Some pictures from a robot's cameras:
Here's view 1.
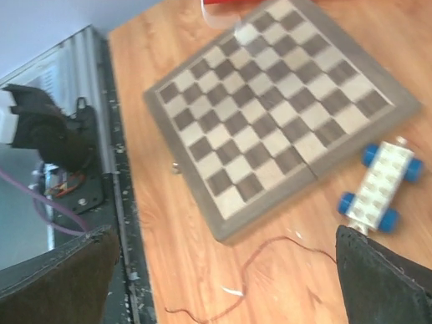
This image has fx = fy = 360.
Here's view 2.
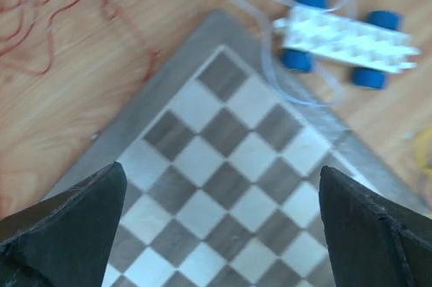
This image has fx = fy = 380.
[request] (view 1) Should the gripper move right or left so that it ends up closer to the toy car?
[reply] right
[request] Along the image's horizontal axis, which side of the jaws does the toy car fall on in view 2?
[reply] right
